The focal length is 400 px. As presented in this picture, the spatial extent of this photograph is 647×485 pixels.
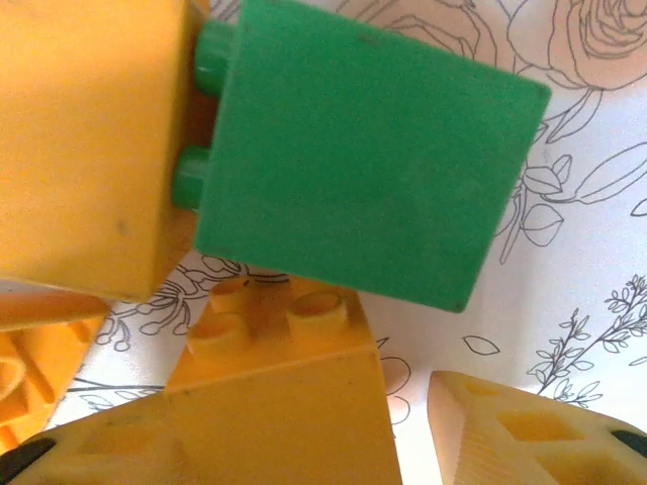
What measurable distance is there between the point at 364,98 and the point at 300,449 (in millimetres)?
49

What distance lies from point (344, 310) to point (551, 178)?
0.184ft

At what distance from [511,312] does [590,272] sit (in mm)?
20

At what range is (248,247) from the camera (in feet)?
0.166

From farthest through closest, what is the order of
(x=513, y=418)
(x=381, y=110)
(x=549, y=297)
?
(x=549, y=297) > (x=513, y=418) > (x=381, y=110)

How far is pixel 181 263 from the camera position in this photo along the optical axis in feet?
0.272

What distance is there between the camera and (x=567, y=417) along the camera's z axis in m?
0.068

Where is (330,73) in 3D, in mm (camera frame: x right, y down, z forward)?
(0, -19, 45)

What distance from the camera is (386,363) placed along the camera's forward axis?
0.093 m

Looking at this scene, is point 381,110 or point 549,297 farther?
point 549,297

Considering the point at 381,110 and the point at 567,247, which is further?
the point at 567,247

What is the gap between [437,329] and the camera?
9.2 cm

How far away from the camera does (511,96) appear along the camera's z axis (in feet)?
0.155

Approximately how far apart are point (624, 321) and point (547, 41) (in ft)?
0.222

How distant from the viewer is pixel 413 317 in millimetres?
90

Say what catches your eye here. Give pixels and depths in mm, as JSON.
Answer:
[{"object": "green brick", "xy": [364, 162], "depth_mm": 48}]

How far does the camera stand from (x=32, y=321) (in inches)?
2.41

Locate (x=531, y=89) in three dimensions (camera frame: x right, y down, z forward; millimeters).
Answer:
(25, -18, 47)
